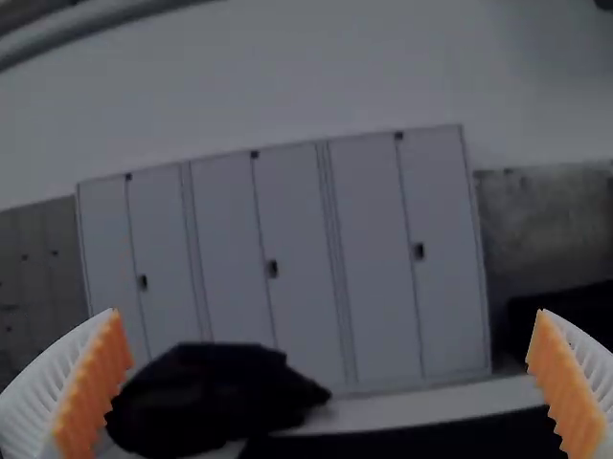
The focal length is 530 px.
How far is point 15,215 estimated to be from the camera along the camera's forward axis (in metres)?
3.747

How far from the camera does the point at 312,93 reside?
3829 mm

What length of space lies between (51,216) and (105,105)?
3.385ft

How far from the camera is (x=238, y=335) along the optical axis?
11.748 feet

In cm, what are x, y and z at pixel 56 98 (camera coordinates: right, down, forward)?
(-249.7, -125.8, 395.2)

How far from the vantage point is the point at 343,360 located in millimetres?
3534

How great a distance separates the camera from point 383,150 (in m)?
3.469

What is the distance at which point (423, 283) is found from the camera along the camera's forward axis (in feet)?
11.375

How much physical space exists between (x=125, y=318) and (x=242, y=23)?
98.07 inches

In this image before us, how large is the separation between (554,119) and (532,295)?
55.89 inches

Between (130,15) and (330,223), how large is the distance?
8.675 ft

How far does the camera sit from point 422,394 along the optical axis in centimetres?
112.4

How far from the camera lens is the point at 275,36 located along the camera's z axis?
3.851 m

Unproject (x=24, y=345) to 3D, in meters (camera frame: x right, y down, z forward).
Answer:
(-2.701, 0.932, 3.746)

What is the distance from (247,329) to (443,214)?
1.546 m

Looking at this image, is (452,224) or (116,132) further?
(116,132)

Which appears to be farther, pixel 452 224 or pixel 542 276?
pixel 542 276

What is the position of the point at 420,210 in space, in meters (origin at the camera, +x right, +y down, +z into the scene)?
(0.571, -0.186, 3.452)

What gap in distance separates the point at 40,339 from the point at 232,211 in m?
2.077

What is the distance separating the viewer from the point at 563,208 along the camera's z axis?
152.20 inches
